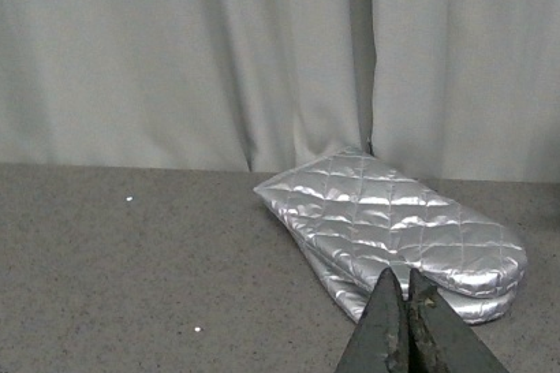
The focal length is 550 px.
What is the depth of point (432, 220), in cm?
54.7
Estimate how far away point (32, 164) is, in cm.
69.3
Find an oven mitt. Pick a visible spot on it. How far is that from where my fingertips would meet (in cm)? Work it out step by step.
Where the fingertips would meet: pixel (396, 284), depth: about 10.2 cm
Oven mitt: pixel (358, 217), depth: about 56.1 cm
Ahead = object depth - fingertip depth = 56.1 - 10.2 = 45.9 cm
Right of the fingertips: about 0.8 cm
Down from the fingertips: about 1.4 cm
Straight-line distance = sqrt(ahead^2 + right^2 + down^2) = sqrt(45.9^2 + 0.8^2 + 1.4^2) = 45.9 cm
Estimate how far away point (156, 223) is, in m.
0.596
